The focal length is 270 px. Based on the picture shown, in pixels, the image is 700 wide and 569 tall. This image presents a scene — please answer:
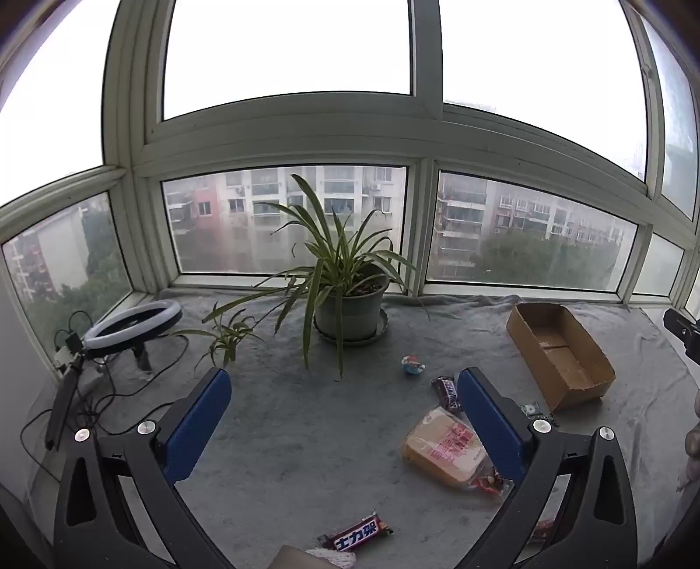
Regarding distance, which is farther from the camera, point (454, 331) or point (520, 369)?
point (454, 331)

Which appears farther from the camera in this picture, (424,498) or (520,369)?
(520,369)

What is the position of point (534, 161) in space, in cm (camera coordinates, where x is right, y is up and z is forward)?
(41.4, 28.3, 43.0)

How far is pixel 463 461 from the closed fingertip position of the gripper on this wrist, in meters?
0.260

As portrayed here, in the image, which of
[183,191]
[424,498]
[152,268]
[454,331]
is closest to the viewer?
[424,498]

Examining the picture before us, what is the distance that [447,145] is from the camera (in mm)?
443

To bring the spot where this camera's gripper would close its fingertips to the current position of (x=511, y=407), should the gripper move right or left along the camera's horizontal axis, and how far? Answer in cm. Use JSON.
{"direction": "right", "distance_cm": 5.7}

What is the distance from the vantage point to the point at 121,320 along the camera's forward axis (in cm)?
49.2

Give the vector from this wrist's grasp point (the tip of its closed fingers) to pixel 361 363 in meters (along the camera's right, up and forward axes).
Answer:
(0.028, -0.093, 0.334)

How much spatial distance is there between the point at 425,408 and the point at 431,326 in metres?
0.214

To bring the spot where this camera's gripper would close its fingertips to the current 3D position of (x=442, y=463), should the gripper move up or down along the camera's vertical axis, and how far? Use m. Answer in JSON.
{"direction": "down", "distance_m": 0.174}

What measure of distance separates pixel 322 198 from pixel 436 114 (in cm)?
31.2

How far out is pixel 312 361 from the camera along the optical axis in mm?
466

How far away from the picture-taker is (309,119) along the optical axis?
43.4 cm

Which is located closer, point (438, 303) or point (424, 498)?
point (424, 498)

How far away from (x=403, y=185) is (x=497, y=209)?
0.810ft

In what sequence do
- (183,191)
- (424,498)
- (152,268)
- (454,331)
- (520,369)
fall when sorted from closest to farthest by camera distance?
(424,498)
(520,369)
(454,331)
(183,191)
(152,268)

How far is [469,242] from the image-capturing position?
24.21 inches

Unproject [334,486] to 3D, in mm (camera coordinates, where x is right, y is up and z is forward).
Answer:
(-13, -244, 272)

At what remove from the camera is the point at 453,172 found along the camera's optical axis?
0.518 meters

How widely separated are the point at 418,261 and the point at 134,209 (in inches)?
28.94

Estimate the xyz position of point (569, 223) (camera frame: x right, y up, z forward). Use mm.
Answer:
(636, 194, 549)

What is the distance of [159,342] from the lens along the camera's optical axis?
48.0 cm

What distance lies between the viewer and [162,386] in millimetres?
383

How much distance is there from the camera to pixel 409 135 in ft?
1.442

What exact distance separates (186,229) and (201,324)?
289 mm
